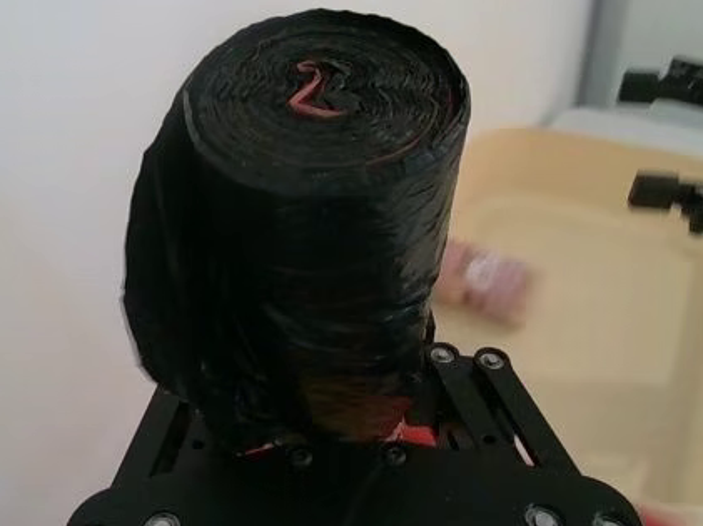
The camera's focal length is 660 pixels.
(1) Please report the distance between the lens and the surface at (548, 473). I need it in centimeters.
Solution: It's about 11.6 cm away.
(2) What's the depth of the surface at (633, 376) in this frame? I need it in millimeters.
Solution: Around 502 mm.
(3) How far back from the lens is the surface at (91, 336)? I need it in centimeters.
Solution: It's 28.7 cm away.
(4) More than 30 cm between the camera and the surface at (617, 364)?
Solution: Yes
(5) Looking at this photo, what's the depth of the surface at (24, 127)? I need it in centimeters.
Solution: Estimated at 24.0 cm.
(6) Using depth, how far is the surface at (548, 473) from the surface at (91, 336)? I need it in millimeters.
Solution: Estimated: 226 mm.
